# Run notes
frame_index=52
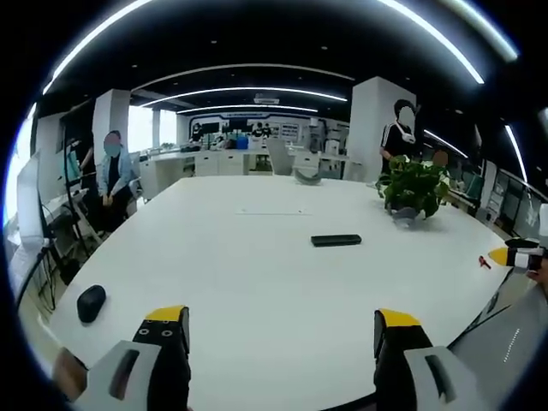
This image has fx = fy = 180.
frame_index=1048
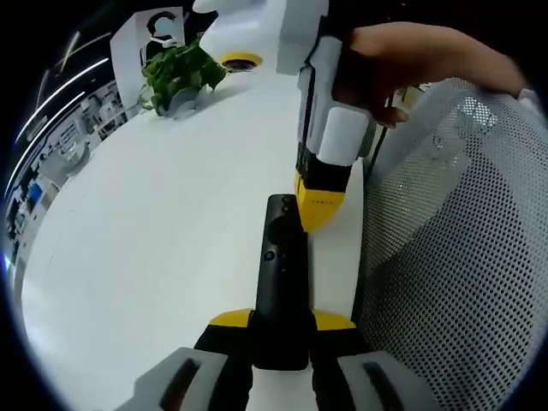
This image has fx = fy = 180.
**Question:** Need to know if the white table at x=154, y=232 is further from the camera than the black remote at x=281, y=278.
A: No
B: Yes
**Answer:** B

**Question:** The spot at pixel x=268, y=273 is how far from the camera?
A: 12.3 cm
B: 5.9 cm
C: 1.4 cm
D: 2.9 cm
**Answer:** A

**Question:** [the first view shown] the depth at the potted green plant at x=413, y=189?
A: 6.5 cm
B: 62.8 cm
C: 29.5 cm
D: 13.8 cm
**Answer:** B

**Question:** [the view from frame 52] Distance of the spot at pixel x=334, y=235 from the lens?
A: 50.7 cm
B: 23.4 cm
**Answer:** A

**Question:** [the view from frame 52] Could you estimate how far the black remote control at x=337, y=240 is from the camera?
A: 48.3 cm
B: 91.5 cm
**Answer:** A

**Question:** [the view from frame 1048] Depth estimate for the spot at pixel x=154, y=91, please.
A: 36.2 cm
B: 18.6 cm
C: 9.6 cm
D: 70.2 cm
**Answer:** A

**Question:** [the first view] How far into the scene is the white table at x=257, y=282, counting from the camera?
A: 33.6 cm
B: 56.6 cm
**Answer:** A

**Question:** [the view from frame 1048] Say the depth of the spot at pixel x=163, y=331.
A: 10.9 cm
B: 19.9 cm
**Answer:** A

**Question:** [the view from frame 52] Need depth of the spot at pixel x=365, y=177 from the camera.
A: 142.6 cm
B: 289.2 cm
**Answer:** B

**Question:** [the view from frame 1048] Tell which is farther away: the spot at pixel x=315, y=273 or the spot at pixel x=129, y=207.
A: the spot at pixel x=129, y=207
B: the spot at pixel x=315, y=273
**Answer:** A

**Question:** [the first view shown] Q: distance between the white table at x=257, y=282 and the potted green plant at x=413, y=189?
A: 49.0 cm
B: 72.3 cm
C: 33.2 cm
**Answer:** B

